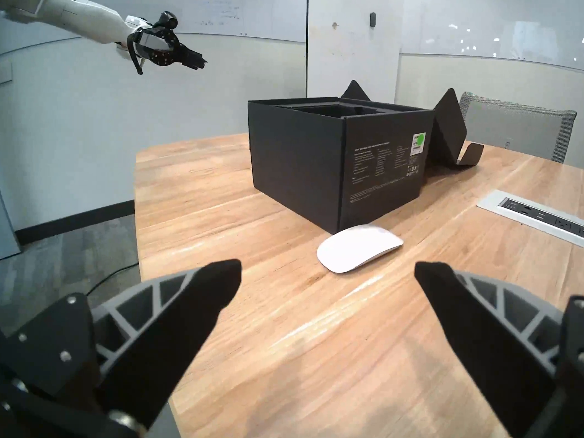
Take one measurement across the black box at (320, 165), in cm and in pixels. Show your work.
True size: about 29.4 cm
Edge pixels: (252, 165), (424, 165)
Size in the image = 424 - 252 = 172 px
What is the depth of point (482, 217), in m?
0.417
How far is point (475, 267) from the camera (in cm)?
30.2
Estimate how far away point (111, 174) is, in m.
1.740
